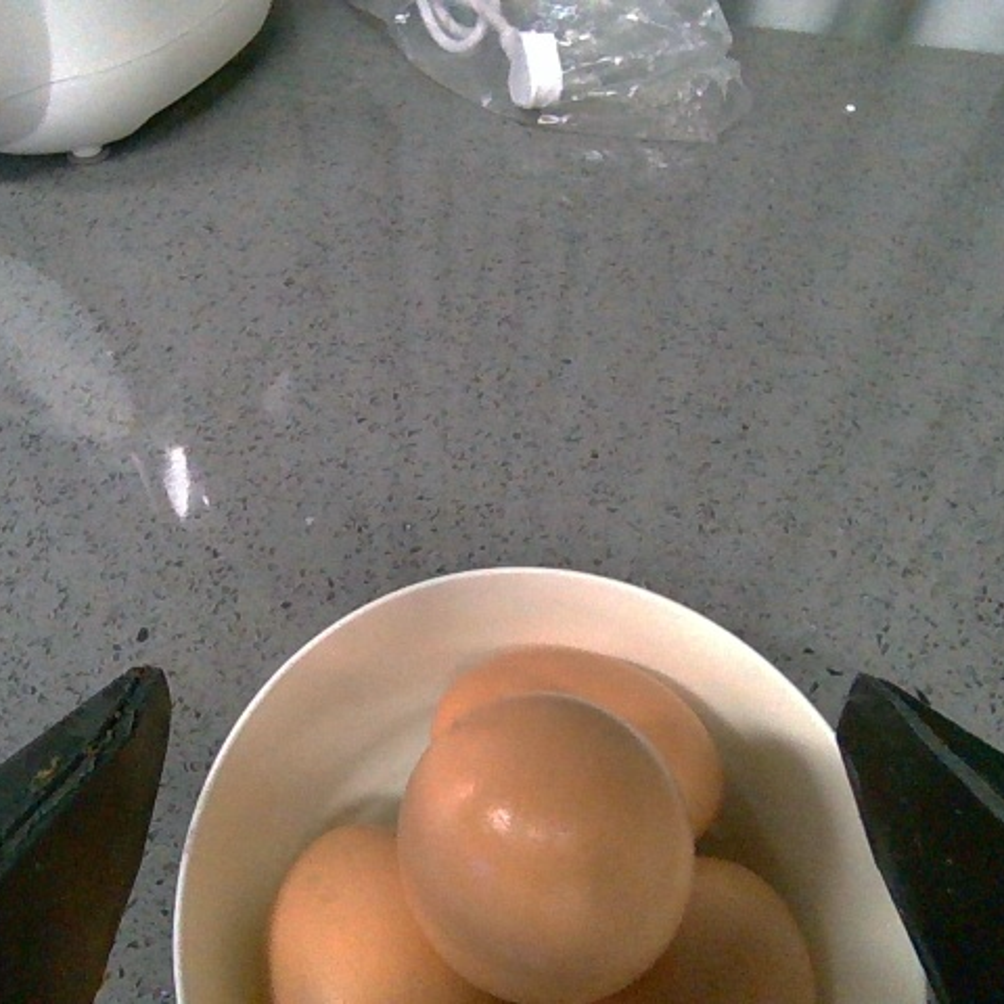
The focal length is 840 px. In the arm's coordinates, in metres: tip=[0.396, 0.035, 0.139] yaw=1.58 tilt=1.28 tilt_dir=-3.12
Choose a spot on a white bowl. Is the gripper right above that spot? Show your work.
White bowl: at (323, 751)
Where the gripper would land: (487, 752)
Error right in the picture ~ -0.031 m
Error up in the picture ~ 0.026 m
Picture right, in the arm's axes = (cos(yaw), sin(yaw)) = (cos(1.58), sin(1.58)) = (-0.009, 1.000)
Picture up, in the arm's axes = (-sin(yaw), cos(yaw)) = (-1.000, -0.009)
Move = error right * picture right + error up * picture up = -0.031 * (-0.009, 1.000) + 0.026 * (-1.000, -0.009) = (-0.026, -0.031) m
Target = tip + move = (0.396, 0.035) + (-0.026, -0.031) = (0.370, 0.004) m
Length of the move = sqrt((-0.026)**2 + (-0.031)**2) = 0.040 m
Lined up (within 0.02 m)? 0.040 >= 0.02, so no
